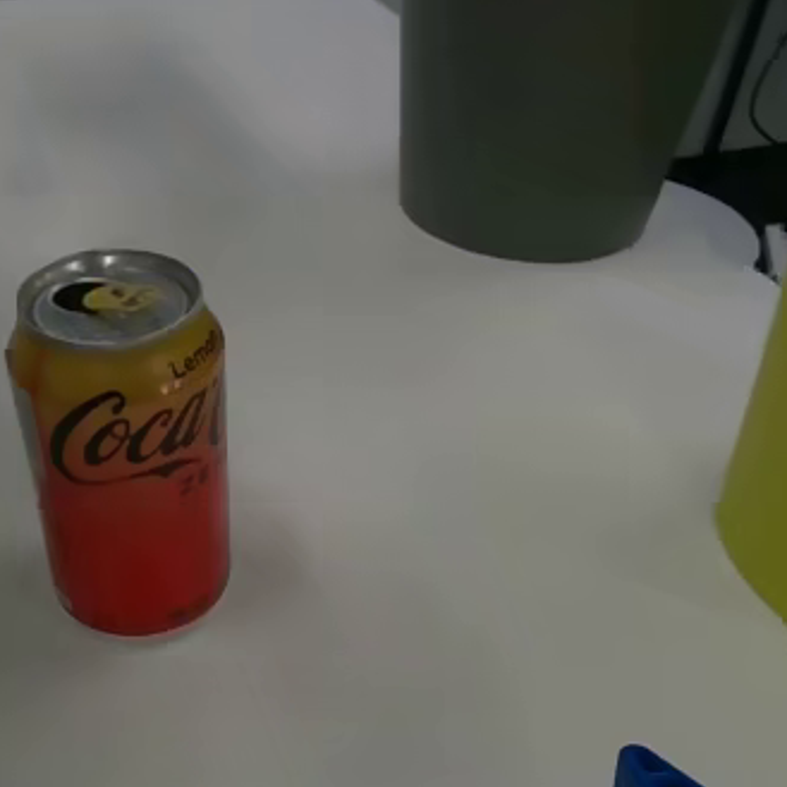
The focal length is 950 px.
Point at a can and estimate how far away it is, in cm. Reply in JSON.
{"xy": [125, 441], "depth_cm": 26.9}
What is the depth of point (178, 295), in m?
0.272
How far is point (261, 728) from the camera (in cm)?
30.8
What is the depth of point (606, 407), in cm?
44.3
